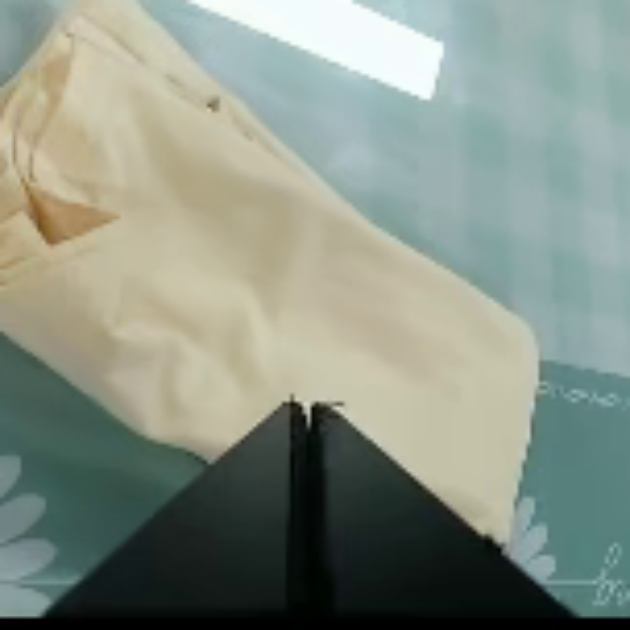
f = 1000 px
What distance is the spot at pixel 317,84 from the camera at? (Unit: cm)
Estimated at 54.1 cm.
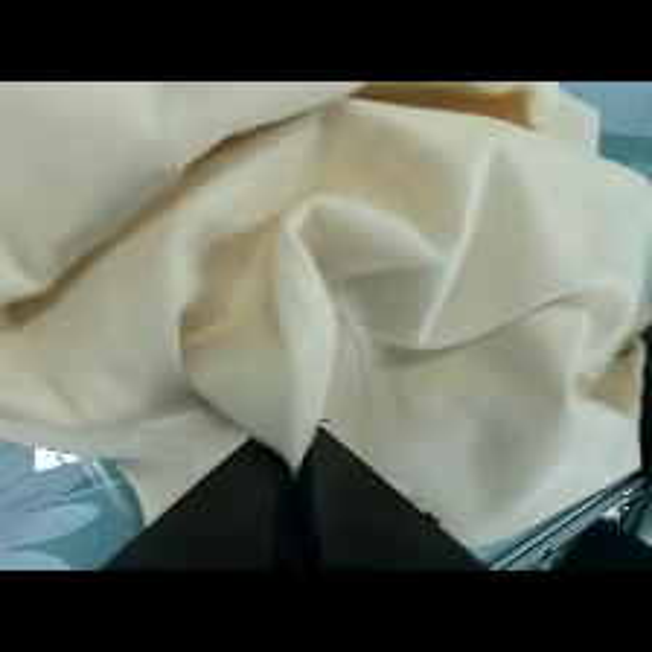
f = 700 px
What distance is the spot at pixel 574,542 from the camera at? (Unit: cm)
Estimated at 61.3 cm.
